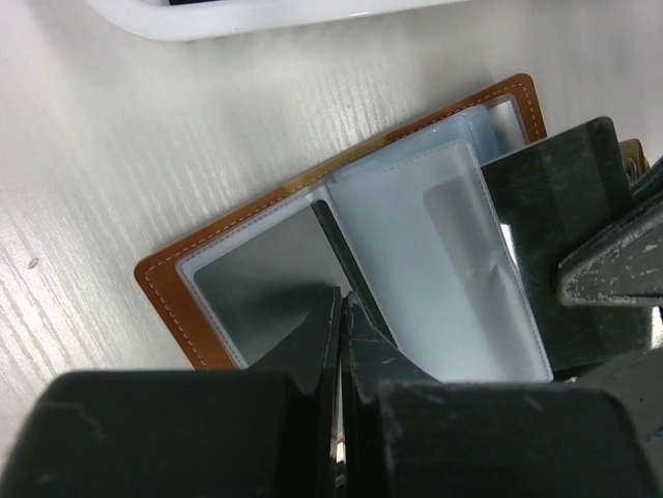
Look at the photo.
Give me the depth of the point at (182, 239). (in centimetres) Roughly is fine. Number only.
14
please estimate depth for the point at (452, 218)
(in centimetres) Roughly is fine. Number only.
13
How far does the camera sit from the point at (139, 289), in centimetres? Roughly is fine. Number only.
14
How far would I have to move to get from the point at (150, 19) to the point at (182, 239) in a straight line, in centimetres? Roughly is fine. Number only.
7
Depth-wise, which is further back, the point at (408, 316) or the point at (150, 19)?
point at (408, 316)
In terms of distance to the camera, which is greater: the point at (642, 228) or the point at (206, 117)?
point at (206, 117)
